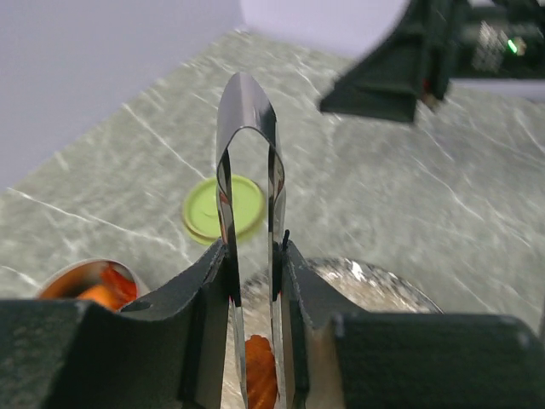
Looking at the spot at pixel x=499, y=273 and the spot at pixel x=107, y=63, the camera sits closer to the spot at pixel x=499, y=273.
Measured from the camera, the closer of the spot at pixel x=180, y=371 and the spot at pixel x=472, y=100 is the spot at pixel x=180, y=371.
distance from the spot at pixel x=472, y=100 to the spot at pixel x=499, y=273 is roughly 32.1 centimeters
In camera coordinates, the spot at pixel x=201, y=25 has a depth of 71.7 centimeters.
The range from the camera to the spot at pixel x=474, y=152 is 47.5 centimeters.
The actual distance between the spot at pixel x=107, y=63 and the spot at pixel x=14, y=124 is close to 18.3 centimeters.
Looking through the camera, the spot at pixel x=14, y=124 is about 50.0 centimeters away.
